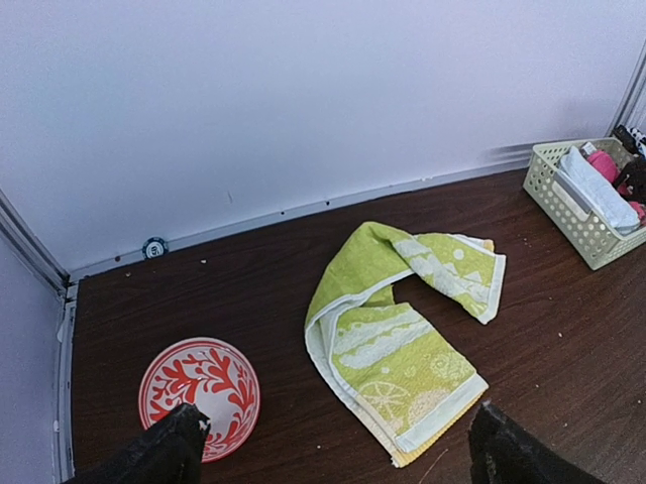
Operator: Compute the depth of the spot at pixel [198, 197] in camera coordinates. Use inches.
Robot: Somewhere near 16.9 inches.
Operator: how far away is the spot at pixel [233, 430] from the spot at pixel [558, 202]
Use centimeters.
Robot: Around 51.6 centimeters.
